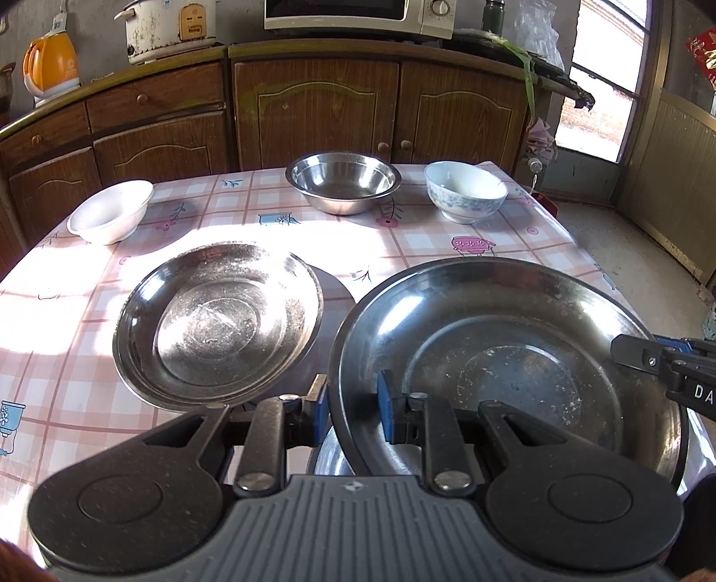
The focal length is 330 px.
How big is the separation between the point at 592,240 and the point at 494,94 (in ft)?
3.774

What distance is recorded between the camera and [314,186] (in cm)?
50.3

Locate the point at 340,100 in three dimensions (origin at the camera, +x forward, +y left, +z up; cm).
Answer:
(66.0, 3.6, 46.9)

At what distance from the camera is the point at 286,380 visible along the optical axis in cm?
27.7

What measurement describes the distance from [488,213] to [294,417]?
43.8 cm

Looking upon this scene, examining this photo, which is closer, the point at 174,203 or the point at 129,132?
the point at 174,203

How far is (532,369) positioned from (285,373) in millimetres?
178

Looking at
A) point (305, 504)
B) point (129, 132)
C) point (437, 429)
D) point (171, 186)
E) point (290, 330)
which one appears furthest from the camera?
point (129, 132)

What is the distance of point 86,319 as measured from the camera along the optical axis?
303 millimetres

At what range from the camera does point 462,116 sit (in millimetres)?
720

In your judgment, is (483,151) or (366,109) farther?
(483,151)

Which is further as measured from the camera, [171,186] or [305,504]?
[171,186]

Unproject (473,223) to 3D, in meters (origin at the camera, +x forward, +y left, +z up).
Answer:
(0.489, -0.184, 0.129)

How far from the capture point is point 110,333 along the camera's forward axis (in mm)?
294

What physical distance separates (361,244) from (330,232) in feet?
0.156

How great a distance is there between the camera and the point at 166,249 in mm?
396

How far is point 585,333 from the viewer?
0.625ft

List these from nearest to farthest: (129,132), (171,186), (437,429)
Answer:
(437,429)
(171,186)
(129,132)

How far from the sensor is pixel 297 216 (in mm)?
465

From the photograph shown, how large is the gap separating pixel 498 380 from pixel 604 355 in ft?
0.269

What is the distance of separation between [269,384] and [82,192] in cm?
86.5

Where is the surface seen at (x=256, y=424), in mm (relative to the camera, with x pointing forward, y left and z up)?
(83, 27, -32)

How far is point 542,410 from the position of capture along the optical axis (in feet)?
0.540
